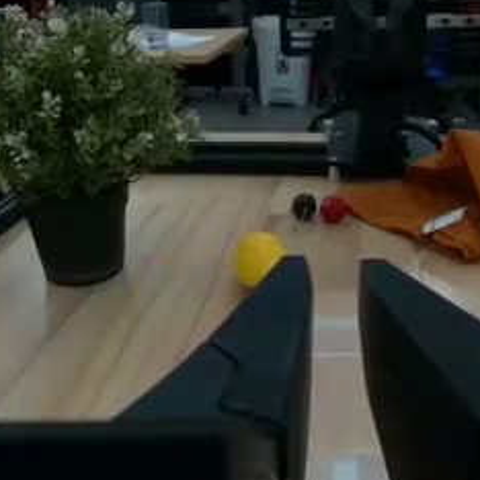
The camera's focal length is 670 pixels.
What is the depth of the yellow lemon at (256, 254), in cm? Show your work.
Physical span ≈ 4.0 cm
Endpoints: (238, 273), (274, 237)
Apparent span = √((274 − 238)² + (273 − 237)²) = 51 px
Depth = focal length × physical span / apparent span = 670 × 4.0 / 51 = 52.5 cm
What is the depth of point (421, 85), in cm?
73.8
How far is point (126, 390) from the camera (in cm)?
40.7
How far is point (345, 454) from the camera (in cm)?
34.8
